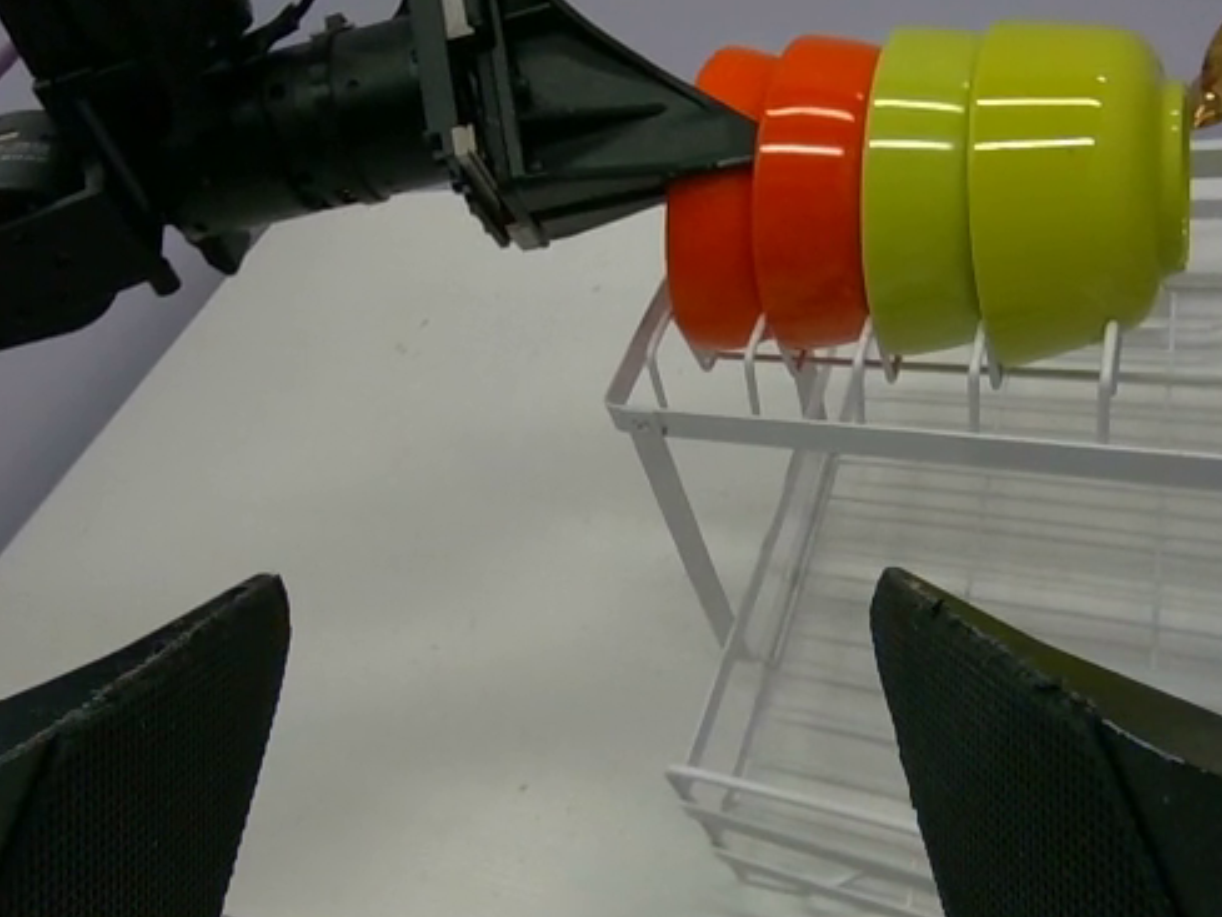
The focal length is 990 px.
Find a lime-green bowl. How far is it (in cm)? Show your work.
Location: (1078, 118)
Opposite edges: (1078, 26), (1078, 346)
Span in the image = 346 - 26 = 320 px
Real span ≈ 9.2 cm
Distance from the camera = focal length · real span / span in the image = 990 · 9.2 / 320 = 28.5 cm
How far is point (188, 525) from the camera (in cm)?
80.6
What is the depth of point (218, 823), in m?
0.118
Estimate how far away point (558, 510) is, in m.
0.681
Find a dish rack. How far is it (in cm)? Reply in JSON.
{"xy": [1150, 510], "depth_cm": 53.4}
